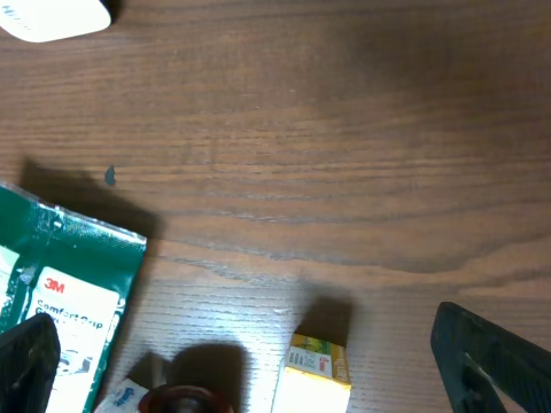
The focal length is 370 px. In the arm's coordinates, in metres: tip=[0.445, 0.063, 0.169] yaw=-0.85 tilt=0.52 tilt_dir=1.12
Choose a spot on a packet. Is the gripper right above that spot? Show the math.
Packet: pixel (49, 263)
Where the gripper would land: (290, 264)
Offset right in the image ≈ -0.168 m
Offset up in the image ≈ 0.000 m
Image right, in the arm's axes = (cos(yaw), sin(yaw)) = (cos(-0.85), sin(-0.85)) = (0.660, -0.751)
Image up, in the arm's axes = (-sin(yaw), cos(yaw)) = (0.751, 0.660)
Move = offset right × image right + offset up × image up = -0.168 × (0.660, -0.751) + 0.000 × (0.751, 0.660) = (-0.111, 0.126) m
New position = tip + move = (0.445, 0.063) + (-0.111, 0.126) = (0.334, 0.189) m
Length of the move = √((-0.111)² + 0.126²) = 0.168 m
Lined up (within 0.02 m)? 0.168 ≥ 0.02, so no
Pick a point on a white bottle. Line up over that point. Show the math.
White bottle: pixel (39, 21)
Where the gripper would land: (290, 264)
Offset right in the image ≈ -0.186 m
Offset up in the image ≈ 0.182 m
Image right, in the arm's axes = (cos(yaw), sin(yaw)) = (cos(-0.85), sin(-0.85)) = (0.660, -0.751)
Image up, in the arm's axes = (-sin(yaw), cos(yaw)) = (0.751, 0.660)
Move = offset right × image right + offset up × image up = -0.186 × (0.660, -0.751) + 0.182 × (0.751, 0.660) = (0.014, 0.260) m
New position = tip + move = (0.445, 0.063) + (0.014, 0.260) = (0.459, 0.323) m
Length of the move = √(0.014² + 0.260²) = 0.260 m
Already lined up (within 0.02 m)? 0.260 ≥ 0.02, so no
